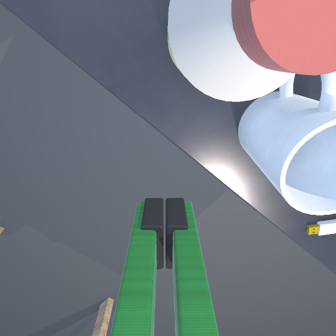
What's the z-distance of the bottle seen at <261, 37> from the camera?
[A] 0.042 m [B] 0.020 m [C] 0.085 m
A

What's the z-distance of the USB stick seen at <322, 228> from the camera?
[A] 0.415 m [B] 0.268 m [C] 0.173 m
B

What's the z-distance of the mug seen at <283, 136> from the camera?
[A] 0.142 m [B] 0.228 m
A

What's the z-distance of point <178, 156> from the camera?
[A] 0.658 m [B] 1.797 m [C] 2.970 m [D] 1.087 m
D

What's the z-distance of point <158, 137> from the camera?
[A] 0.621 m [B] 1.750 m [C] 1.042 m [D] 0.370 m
C

